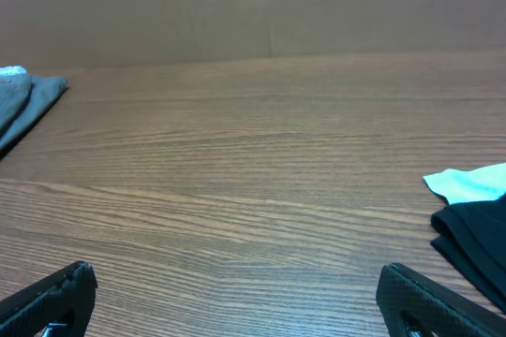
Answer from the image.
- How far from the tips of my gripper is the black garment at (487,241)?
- 24.0 centimeters away.
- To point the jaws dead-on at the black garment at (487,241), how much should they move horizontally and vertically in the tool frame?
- You'd move 19.4 centimeters to the right and 7.9 centimeters down.
